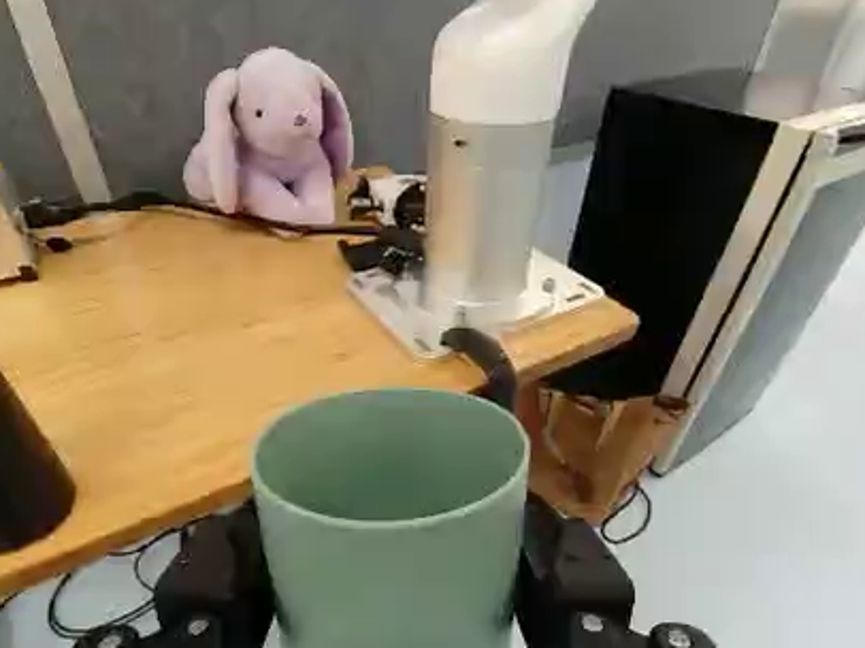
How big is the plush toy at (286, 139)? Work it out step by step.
Physical size ≈ 19.2 cm
Edge pixels: (206, 116), (349, 157)
Apparent size = √((349 - 206)² + (157 - 116)²) = 149 px
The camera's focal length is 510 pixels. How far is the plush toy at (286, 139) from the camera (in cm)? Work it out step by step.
Depth = focal length × physical size / apparent size = 510 × 19.2 / 149 = 65.7 cm
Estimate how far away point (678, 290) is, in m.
1.042
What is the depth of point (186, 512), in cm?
37.2
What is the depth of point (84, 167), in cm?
74.6
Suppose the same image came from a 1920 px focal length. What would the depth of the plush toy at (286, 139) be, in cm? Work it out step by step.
Depth = focal length × physical size / apparent size = 1920 × 19.2 / 149 = 247.4 cm
